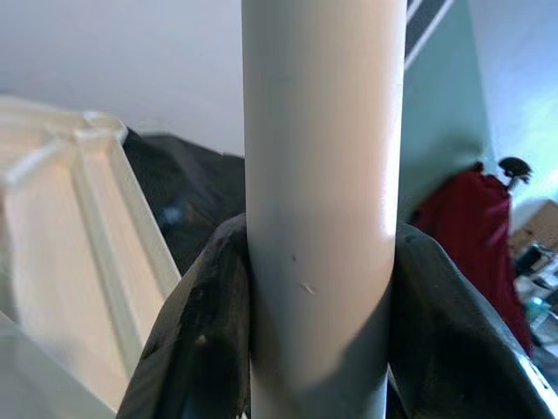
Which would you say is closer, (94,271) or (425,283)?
(425,283)

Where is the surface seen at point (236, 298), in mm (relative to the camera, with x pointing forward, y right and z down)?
(64, -9, 16)

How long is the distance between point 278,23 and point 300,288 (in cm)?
4.9

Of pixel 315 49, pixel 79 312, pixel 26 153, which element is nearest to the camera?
pixel 315 49

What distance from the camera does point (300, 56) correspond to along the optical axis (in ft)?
0.204

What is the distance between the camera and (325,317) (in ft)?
0.223

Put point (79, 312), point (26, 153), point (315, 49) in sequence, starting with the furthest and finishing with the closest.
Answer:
point (26, 153), point (79, 312), point (315, 49)

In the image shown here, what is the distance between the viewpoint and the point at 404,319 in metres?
0.067

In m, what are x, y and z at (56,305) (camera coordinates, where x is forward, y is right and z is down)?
(0.243, -0.158, 0.065)

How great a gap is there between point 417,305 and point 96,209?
0.340 metres

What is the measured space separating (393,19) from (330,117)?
21mm

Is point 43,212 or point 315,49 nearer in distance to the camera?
point 315,49

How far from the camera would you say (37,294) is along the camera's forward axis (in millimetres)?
241

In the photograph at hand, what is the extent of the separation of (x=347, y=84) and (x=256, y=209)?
29 mm

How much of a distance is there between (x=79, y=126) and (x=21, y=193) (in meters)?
0.154

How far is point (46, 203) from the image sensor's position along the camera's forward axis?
0.310 m

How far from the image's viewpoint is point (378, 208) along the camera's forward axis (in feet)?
0.223

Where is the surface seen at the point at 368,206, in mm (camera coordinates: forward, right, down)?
(67, 16, -1)

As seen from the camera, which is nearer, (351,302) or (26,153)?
(351,302)

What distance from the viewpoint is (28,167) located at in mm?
331

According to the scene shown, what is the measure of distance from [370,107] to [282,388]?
0.059 metres

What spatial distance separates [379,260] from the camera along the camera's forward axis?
0.225ft

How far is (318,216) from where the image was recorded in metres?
0.066
